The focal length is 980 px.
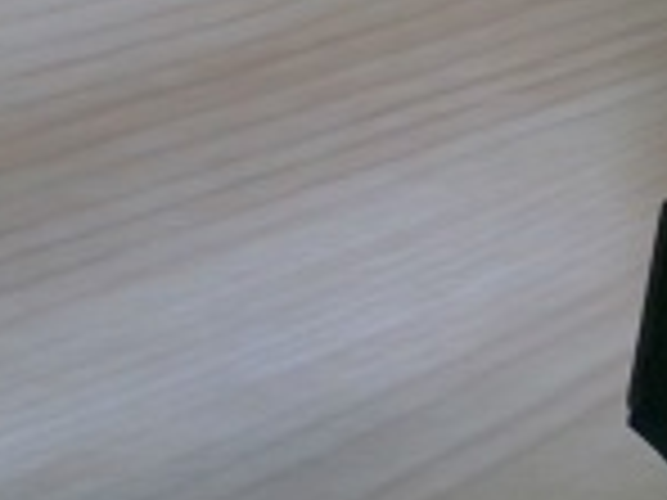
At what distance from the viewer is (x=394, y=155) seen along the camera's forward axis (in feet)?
0.53

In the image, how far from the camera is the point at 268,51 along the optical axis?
0.546 ft

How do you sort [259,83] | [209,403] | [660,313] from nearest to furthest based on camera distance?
[660,313]
[209,403]
[259,83]

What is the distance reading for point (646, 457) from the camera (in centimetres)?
14.6

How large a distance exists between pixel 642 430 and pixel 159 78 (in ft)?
0.31

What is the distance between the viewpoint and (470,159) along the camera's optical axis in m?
0.17

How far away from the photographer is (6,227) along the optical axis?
0.14 meters

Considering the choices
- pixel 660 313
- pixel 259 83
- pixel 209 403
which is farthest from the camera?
pixel 259 83

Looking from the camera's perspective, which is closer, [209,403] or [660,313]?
[660,313]

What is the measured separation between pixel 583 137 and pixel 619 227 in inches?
0.68

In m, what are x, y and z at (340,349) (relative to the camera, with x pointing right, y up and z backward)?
(0.000, -0.014, -0.143)

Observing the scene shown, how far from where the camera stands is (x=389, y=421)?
5.48 inches

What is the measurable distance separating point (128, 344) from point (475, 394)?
0.161 ft

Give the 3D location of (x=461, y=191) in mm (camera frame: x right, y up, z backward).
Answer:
(19, 9, -161)

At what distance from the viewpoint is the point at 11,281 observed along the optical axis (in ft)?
0.44

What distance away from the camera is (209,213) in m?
0.15

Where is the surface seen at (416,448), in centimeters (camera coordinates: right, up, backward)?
(1.0, -2.7, -13.8)

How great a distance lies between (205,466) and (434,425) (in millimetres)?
32

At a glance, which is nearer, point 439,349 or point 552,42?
point 439,349

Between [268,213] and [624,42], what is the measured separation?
7.7 cm

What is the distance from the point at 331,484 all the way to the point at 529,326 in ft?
0.13

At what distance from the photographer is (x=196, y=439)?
13.1 cm

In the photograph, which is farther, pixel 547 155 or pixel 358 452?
pixel 547 155
